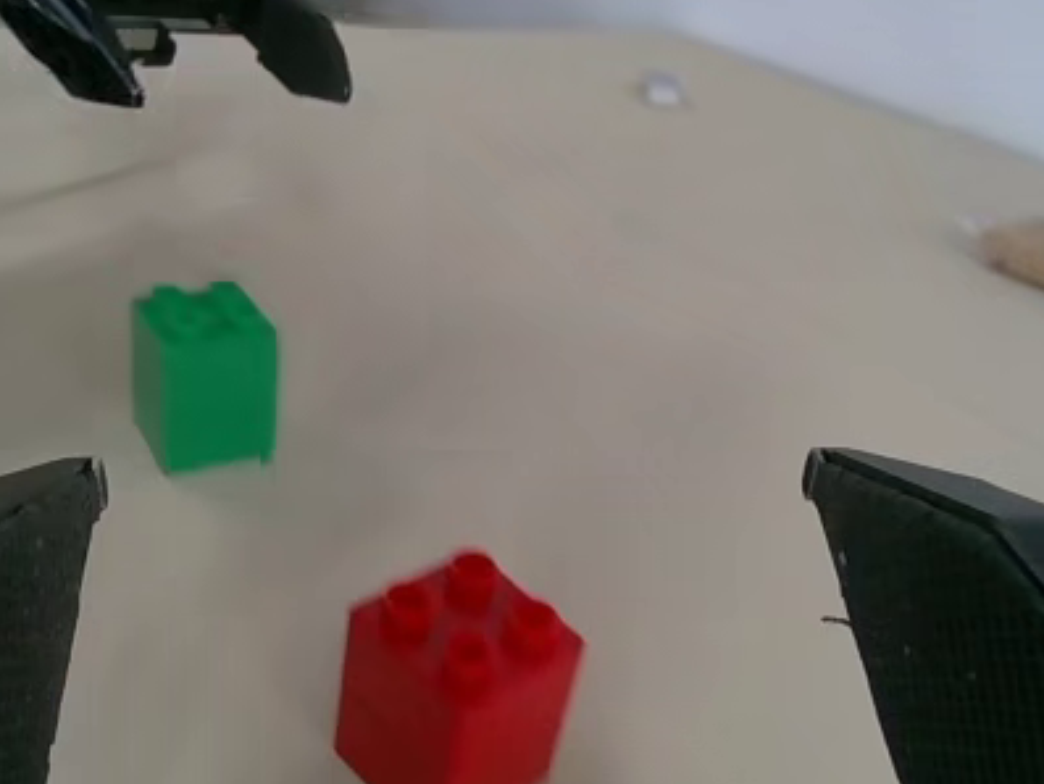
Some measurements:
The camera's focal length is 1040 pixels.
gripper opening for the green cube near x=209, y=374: 4.1 centimeters
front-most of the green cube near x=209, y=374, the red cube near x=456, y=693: The red cube
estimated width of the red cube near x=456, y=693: 4.9 centimeters
